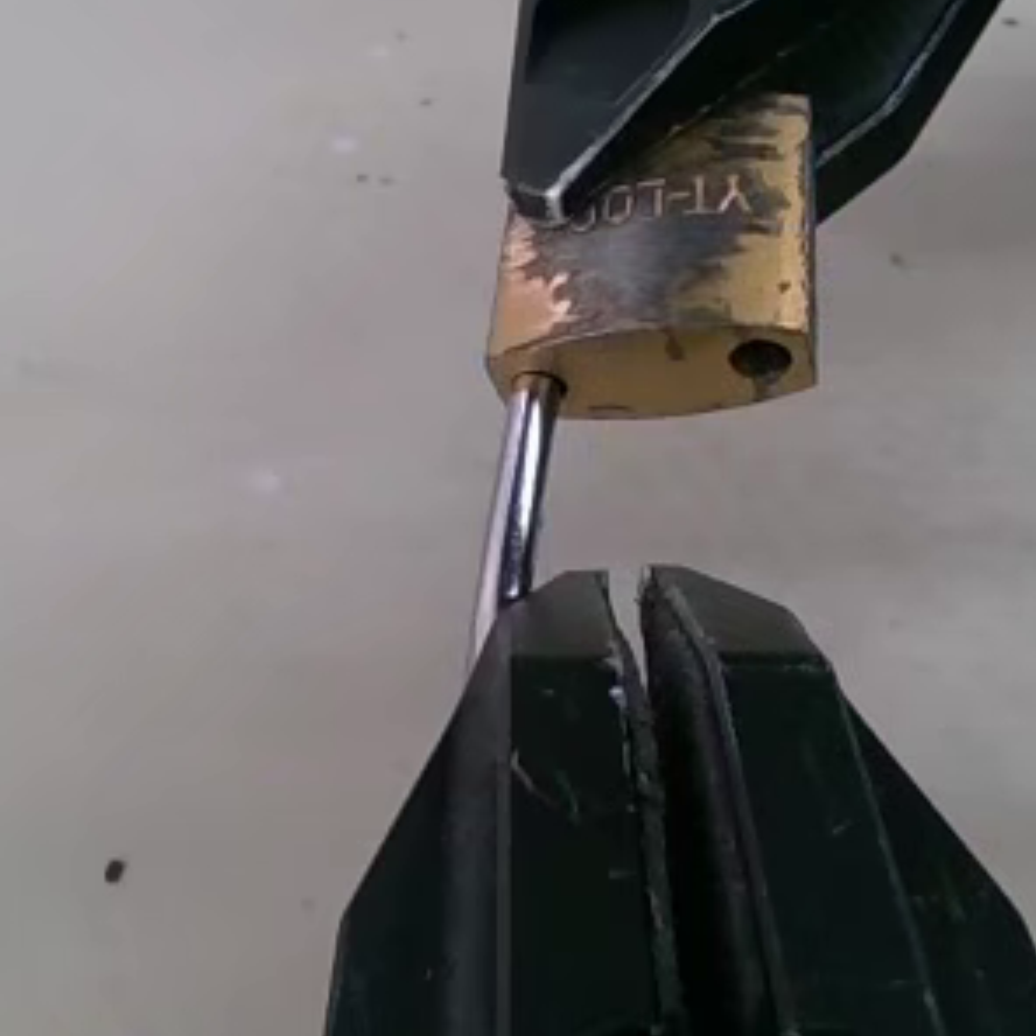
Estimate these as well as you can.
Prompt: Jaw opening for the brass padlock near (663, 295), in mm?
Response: 24 millimeters

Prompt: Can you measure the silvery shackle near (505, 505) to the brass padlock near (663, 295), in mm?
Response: 21 millimeters

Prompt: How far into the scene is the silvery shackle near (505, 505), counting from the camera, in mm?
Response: 108 millimeters

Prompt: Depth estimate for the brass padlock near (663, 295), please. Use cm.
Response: 9.8 centimeters

